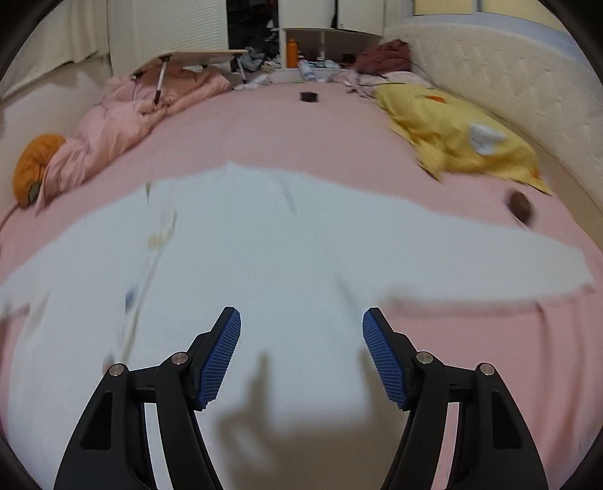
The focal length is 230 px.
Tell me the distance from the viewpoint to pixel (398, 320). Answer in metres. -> 0.18m
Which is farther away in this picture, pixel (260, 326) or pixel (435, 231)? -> pixel (435, 231)
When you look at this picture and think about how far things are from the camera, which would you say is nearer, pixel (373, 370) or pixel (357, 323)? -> pixel (373, 370)
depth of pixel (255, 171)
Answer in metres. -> 0.33m
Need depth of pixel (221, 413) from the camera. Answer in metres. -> 0.13m
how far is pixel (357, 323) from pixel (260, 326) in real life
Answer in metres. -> 0.08m
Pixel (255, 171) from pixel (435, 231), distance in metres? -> 0.27m
